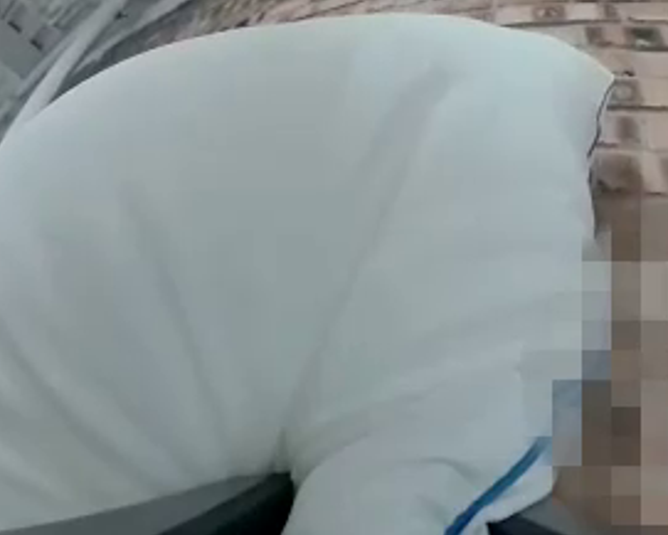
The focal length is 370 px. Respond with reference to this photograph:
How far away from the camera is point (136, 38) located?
1.502m

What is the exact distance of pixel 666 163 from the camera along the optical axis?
28.8cm

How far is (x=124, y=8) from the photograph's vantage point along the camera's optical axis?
165.2 cm

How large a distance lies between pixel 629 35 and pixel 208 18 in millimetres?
1183

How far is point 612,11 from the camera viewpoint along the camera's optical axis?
399 millimetres

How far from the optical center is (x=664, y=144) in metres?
0.296

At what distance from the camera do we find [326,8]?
28.70 inches

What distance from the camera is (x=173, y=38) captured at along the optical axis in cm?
116.7

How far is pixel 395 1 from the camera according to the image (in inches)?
24.70

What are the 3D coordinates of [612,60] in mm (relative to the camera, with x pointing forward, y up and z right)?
(366, 267, 341)

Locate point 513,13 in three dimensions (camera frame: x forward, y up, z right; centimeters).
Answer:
(47.7, 39.4, 26.6)

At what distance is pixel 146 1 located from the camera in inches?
70.73

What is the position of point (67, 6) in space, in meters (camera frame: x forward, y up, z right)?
(1.782, 1.609, -1.626)
